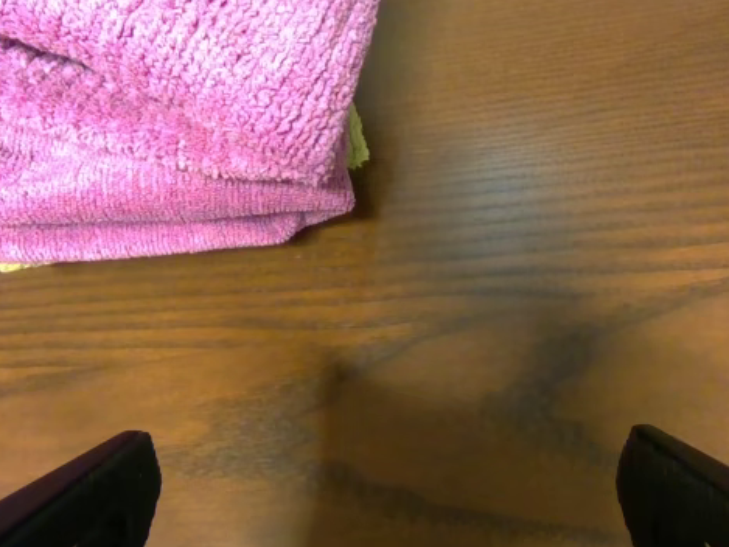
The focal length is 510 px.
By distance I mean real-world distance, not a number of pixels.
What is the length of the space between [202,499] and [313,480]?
40 millimetres

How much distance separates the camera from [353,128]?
19.6cm

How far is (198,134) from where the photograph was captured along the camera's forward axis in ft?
0.450

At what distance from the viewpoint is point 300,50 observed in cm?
13.1

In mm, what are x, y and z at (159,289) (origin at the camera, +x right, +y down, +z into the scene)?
(-86, 7, 215)

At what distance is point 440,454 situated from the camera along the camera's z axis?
168 mm

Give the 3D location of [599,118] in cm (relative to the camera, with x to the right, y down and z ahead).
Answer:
(10.0, -6.6, 21.2)

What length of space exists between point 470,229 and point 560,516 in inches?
4.17

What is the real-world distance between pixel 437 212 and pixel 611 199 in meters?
0.068

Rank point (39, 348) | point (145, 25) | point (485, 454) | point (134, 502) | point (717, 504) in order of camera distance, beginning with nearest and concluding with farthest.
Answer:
point (717, 504), point (134, 502), point (145, 25), point (485, 454), point (39, 348)

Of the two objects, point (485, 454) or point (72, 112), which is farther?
point (485, 454)

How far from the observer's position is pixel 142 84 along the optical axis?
0.124 meters

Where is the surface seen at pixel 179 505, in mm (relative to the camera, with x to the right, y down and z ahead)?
(-64, 81, 176)

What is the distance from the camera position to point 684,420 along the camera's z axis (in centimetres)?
15.8

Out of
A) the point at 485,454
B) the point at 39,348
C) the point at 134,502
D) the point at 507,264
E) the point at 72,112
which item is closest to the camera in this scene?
the point at 134,502

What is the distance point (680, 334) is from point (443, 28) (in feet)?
0.586

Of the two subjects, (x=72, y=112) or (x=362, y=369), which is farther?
(x=362, y=369)

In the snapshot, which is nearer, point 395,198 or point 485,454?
point 485,454

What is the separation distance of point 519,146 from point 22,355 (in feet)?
0.746

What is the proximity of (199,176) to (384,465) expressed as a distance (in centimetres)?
11.0

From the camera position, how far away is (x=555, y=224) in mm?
195

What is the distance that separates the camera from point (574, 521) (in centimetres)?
15.2

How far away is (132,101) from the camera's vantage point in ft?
0.438
